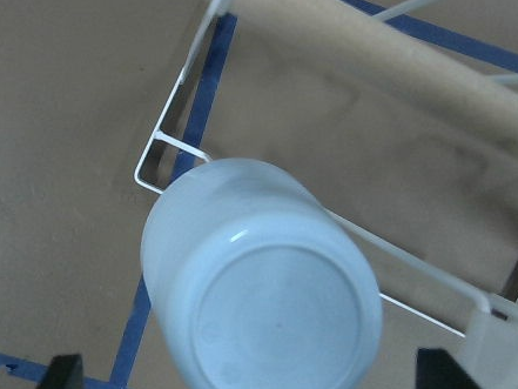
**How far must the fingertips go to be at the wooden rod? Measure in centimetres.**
10.1

